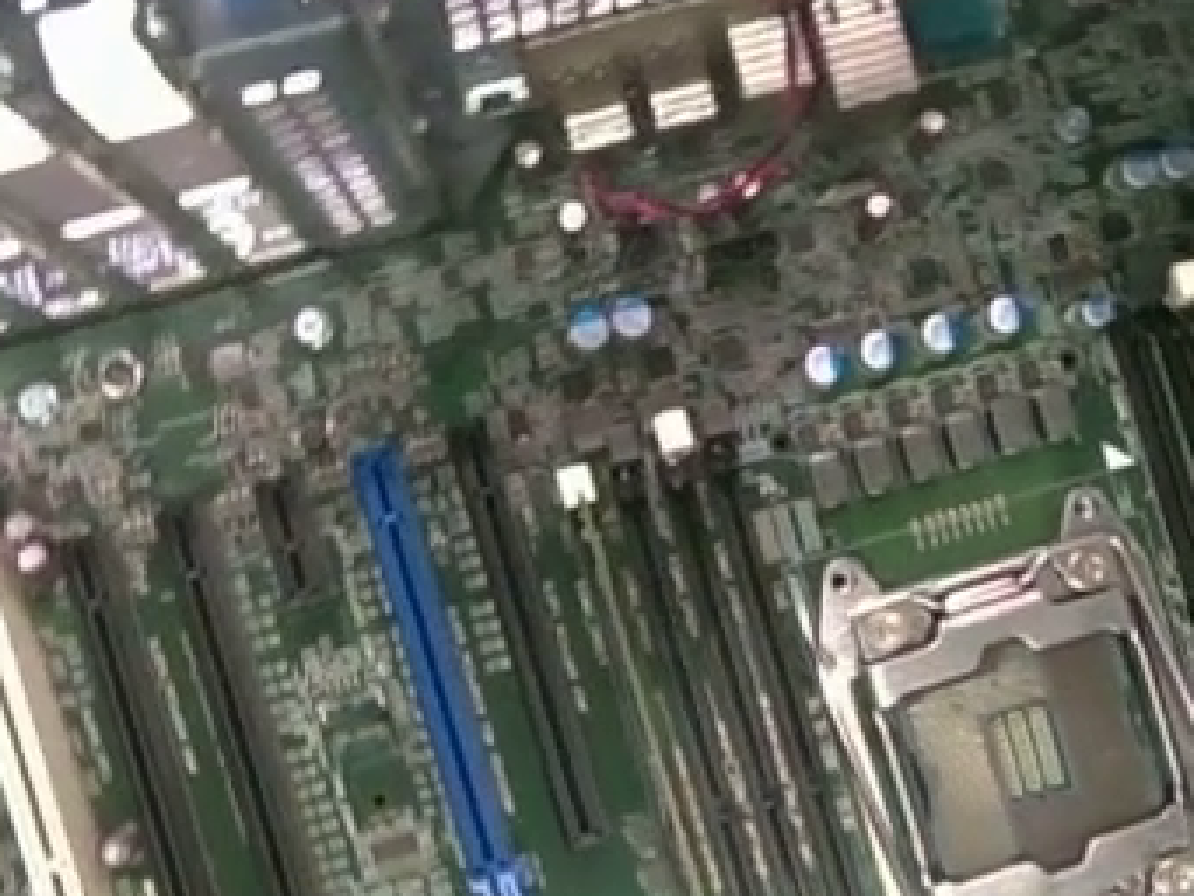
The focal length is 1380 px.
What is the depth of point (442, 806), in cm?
29.1
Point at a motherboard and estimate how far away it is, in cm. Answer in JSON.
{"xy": [488, 656], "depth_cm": 29.3}
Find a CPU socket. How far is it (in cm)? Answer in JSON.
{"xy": [1048, 778], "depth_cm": 29.9}
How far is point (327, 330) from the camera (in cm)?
29.1
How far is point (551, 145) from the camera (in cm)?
29.2
